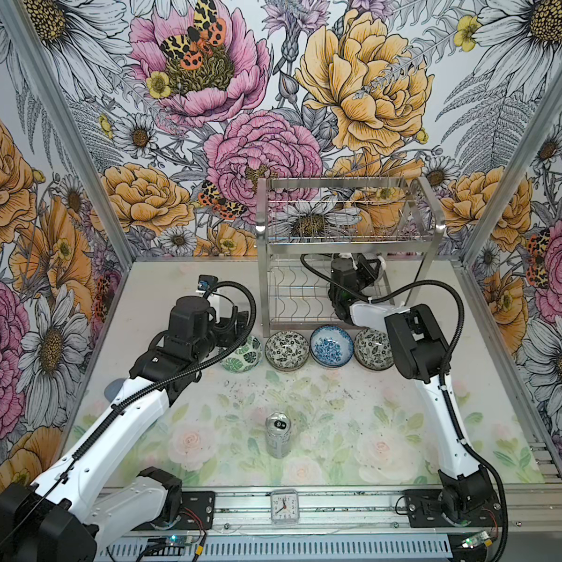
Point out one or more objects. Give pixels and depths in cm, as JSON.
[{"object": "blue floral bowl", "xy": [332, 346], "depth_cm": 97.5}, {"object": "silver drink can", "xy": [278, 425], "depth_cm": 72.9}]
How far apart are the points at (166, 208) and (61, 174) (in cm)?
28.6
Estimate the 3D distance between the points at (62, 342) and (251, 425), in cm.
51.9
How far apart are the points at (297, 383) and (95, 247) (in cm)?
71.2
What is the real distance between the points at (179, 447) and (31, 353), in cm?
39.1
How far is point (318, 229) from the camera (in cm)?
117.0
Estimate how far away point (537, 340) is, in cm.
95.4
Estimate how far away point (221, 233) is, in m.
1.188
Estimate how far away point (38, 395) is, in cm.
80.8
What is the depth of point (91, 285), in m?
1.029
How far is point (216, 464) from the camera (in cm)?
81.5
